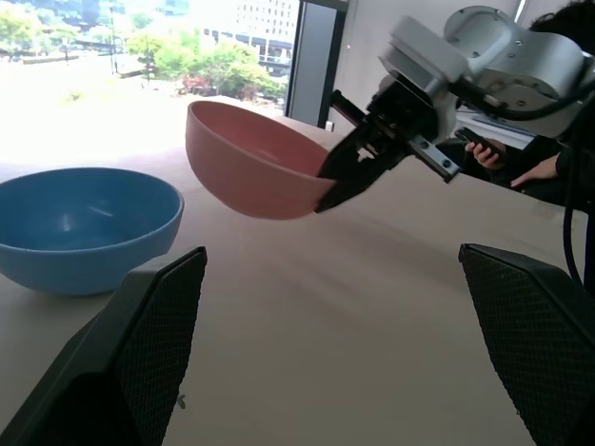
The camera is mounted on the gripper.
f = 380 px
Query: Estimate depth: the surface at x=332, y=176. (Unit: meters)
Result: The depth is 0.282 meters.
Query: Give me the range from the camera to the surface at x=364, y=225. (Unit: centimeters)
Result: That's 40.4 centimeters.
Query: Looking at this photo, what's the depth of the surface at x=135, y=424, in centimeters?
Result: About 6.1 centimeters from the camera.
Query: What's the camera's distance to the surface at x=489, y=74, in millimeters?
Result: It's 257 millimeters away.
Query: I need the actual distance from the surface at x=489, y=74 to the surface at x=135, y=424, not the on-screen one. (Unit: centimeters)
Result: Somewhere around 28.7 centimeters.
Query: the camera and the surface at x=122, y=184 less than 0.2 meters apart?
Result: No.
